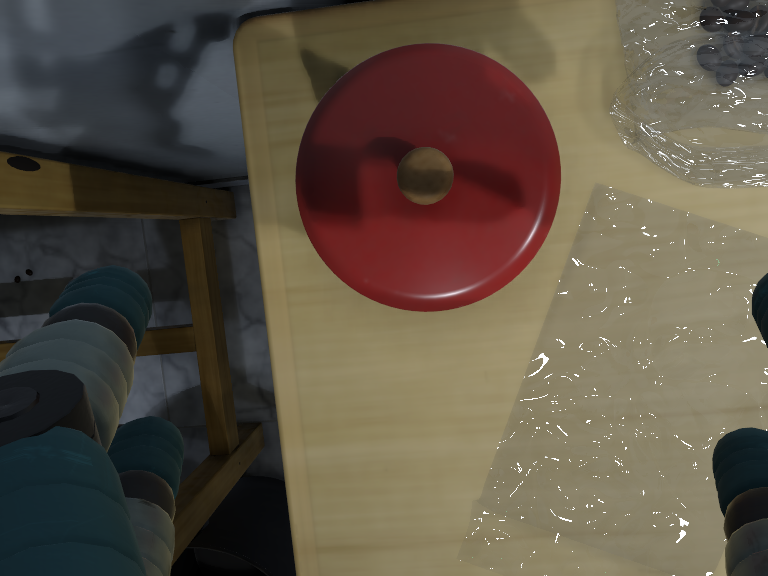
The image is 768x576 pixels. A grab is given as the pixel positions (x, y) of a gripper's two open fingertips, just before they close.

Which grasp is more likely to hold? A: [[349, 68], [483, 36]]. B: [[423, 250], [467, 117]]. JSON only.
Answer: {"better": "B", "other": "misses"}

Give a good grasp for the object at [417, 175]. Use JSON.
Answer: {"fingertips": [[358, 191], [491, 164]]}

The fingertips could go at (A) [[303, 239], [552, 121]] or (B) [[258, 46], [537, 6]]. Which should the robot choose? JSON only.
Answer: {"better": "A", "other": "slips"}

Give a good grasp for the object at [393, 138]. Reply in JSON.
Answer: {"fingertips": [[294, 214], [564, 156]]}

